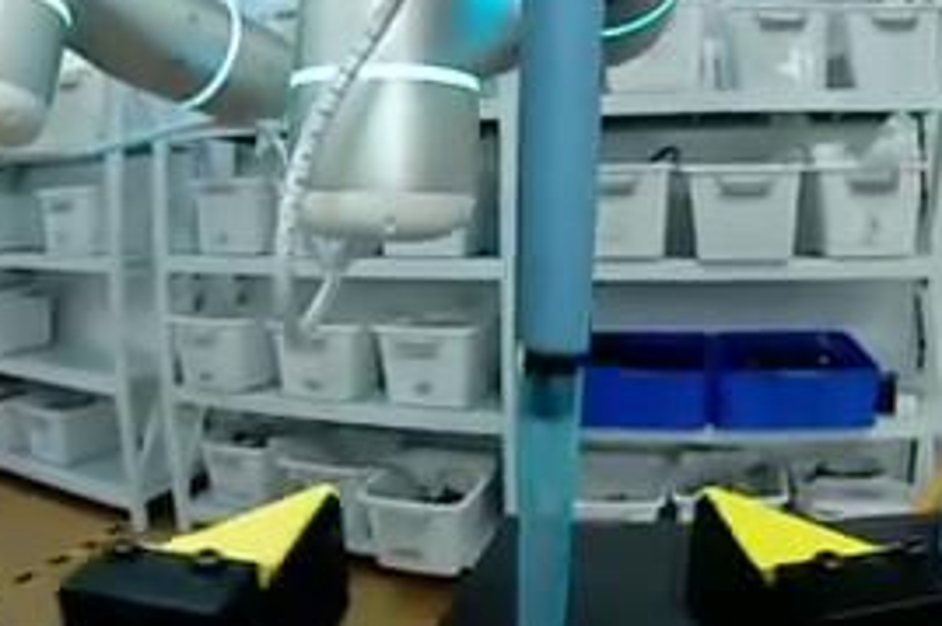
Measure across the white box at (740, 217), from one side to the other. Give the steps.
Actual size ~ 22.7 cm
Opposite edges: (740, 166), (740, 260)
Apparent size = 260 - 166 = 94 px
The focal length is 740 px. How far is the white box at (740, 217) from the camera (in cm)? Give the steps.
Distance = focal length * actual size / apparent size = 740 * 22.7 / 94 = 178.7 cm
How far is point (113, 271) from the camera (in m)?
2.152
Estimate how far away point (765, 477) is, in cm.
199.7
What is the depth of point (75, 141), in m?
2.266
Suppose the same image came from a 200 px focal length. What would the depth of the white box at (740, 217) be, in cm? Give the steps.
Distance = focal length * actual size / apparent size = 200 * 22.7 / 94 = 48.3 cm
